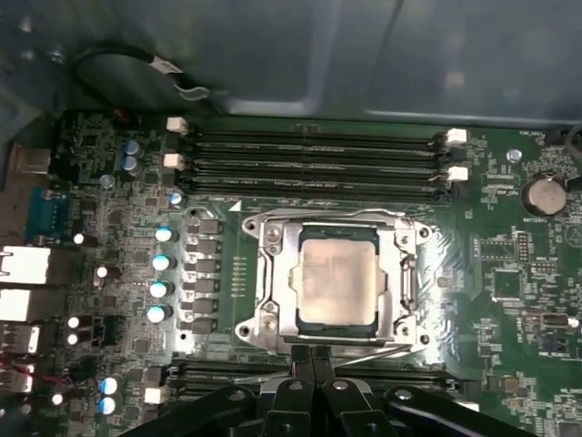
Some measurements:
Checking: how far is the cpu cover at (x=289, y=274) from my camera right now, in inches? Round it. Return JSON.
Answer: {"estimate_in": 7}
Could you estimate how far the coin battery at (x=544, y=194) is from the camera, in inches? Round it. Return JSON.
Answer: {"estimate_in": 8}
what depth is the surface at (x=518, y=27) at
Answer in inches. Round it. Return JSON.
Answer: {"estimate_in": 5}
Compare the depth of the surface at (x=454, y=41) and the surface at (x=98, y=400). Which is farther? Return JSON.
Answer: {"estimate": "surface at (x=98, y=400)"}
